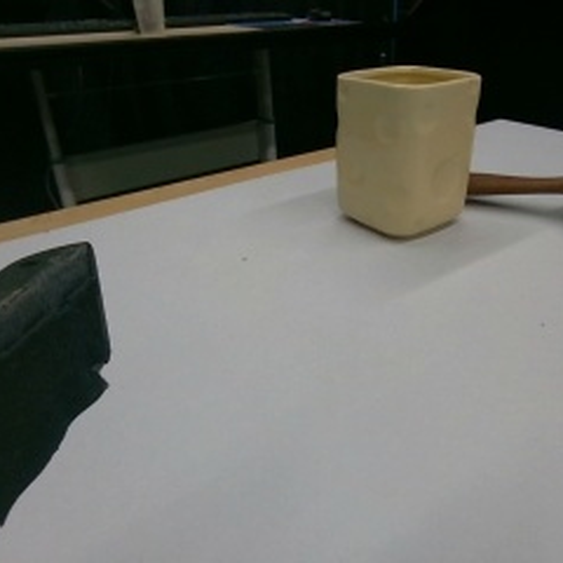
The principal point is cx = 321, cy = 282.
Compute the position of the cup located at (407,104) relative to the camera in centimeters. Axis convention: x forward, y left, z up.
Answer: (32.6, -5.5, 11.4)
